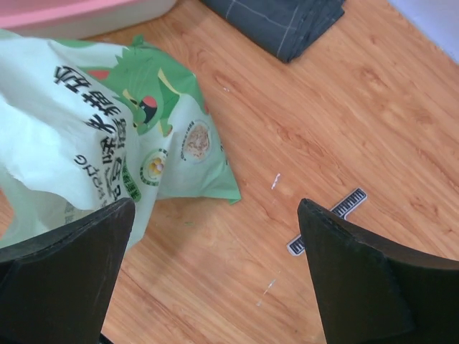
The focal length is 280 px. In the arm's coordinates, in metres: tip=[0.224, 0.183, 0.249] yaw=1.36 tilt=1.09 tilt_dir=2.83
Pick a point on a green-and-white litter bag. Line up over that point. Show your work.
Green-and-white litter bag: pixel (107, 122)
Spot straight below the gripper: (190, 220)
Offset right in the picture ~ -0.075 m
Offset up in the picture ~ 0.071 m
Picture right, in the arm's axes = (cos(yaw), sin(yaw)) = (cos(1.36), sin(1.36)) = (0.209, 0.978)
Picture up, in the arm's axes = (-sin(yaw), cos(yaw)) = (-0.978, 0.209)
Move = offset right * picture right + offset up * picture up = -0.075 * (0.209, 0.978) + 0.071 * (-0.978, 0.209) = (-0.085, -0.059) m
Target = tip + move = (0.224, 0.183) + (-0.085, -0.059) = (0.139, 0.124) m
Distance to move = sqrt((-0.085)**2 + (-0.059)**2) = 0.103 m
Lined up to begin with (within 0.02 m)? 0.103 >= 0.02, so no
